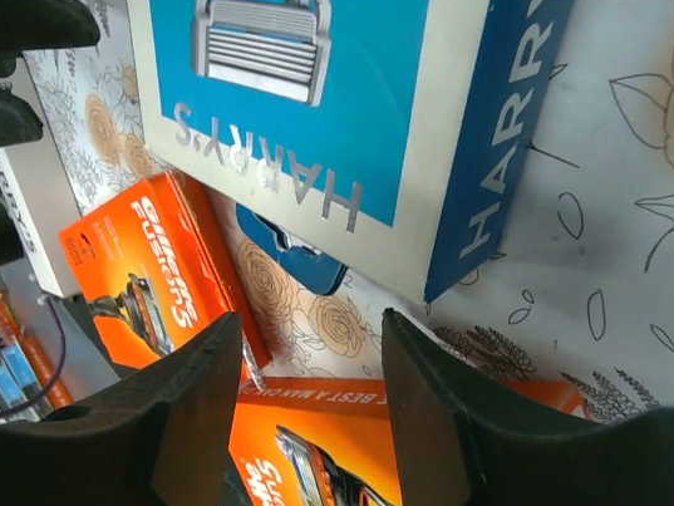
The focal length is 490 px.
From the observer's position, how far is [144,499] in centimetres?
6.4

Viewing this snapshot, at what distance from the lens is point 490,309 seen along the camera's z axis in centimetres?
13.7

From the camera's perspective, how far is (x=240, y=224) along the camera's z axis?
6.61 inches

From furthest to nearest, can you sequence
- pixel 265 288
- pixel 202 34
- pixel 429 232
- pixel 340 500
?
pixel 265 288 → pixel 340 500 → pixel 202 34 → pixel 429 232

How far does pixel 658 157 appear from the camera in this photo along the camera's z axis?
0.097m

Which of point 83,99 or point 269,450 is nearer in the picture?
point 269,450

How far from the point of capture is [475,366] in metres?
0.148

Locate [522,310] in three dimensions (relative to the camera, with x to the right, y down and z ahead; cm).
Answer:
(4.8, 1.5, 13.0)

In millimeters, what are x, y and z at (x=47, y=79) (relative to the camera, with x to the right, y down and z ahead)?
(-187, -112, 309)

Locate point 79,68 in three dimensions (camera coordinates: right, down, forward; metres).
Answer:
(-0.143, -0.103, 0.268)

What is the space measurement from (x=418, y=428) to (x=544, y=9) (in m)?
0.079

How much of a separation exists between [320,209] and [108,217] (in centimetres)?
17.1

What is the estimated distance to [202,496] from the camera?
0.094 meters

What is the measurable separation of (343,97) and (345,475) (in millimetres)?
135

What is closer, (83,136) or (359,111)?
(359,111)

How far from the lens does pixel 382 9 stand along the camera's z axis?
88mm

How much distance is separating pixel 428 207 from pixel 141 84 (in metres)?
0.106

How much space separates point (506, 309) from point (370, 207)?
5.3 centimetres

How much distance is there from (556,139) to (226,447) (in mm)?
105

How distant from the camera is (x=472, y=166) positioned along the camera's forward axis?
9.4 centimetres

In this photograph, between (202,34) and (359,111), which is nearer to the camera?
(359,111)

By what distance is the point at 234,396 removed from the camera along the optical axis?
0.127 meters

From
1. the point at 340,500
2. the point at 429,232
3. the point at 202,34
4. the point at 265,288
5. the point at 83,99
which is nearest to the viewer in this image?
the point at 429,232
